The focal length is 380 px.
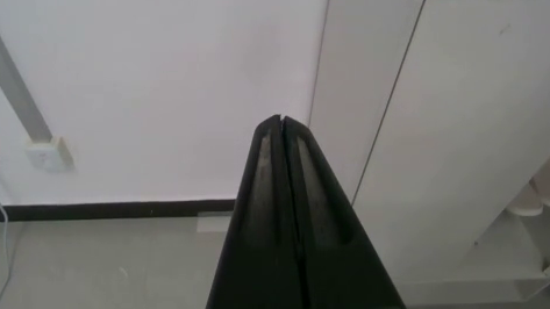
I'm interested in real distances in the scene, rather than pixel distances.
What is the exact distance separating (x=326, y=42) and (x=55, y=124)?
0.544m

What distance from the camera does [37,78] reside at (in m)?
0.652

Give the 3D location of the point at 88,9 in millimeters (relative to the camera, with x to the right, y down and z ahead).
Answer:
(-289, -225, 571)

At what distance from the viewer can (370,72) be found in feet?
1.393

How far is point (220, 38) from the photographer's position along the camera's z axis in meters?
0.627

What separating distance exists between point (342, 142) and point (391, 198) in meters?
0.099

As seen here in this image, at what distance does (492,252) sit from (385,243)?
14.90 inches

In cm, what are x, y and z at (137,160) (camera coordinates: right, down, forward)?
(-30.4, 1.3, 83.3)

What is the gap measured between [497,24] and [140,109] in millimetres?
598

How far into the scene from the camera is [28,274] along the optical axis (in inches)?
34.70

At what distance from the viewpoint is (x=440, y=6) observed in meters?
0.312

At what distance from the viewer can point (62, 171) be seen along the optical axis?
0.830 m

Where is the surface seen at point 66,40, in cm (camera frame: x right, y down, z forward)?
(-34.2, -18.8, 60.3)

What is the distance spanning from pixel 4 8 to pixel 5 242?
63.2 cm

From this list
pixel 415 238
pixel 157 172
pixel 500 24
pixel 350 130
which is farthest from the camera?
pixel 157 172

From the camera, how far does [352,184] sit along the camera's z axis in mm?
500

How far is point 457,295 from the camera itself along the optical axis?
91.8 centimetres

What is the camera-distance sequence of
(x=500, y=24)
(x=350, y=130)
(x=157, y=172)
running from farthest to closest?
1. (x=157, y=172)
2. (x=350, y=130)
3. (x=500, y=24)

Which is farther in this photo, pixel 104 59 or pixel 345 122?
pixel 104 59

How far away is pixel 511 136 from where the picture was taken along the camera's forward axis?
1.467 ft

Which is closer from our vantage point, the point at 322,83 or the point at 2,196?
the point at 322,83

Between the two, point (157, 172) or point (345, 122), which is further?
point (157, 172)

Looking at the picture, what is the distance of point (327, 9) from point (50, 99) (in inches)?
20.55
